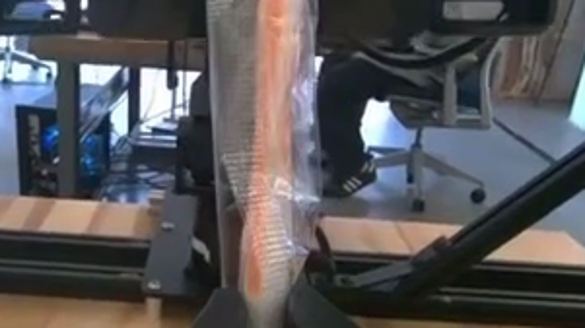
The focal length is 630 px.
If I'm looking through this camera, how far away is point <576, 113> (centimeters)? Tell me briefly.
The depth of point <576, 113> is 422.6cm.
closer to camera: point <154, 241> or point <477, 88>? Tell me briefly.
Of point <154, 241> and point <477, 88>, the one in front from the camera's view is point <154, 241>.
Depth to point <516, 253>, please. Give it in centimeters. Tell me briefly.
From the viewpoint of this photo, point <516, 253> is 60.4cm away.
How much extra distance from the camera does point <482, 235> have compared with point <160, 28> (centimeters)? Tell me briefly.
The camera's distance to point <482, 235> is greater than its distance to point <160, 28> by 30.0cm.
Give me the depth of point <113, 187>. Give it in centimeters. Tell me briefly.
Measured from the camera, point <113, 187> is 244.1cm away.
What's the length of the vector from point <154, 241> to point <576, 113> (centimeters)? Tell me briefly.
In the real scene, point <154, 241> and point <576, 113> are separated by 417.7cm, point to point.
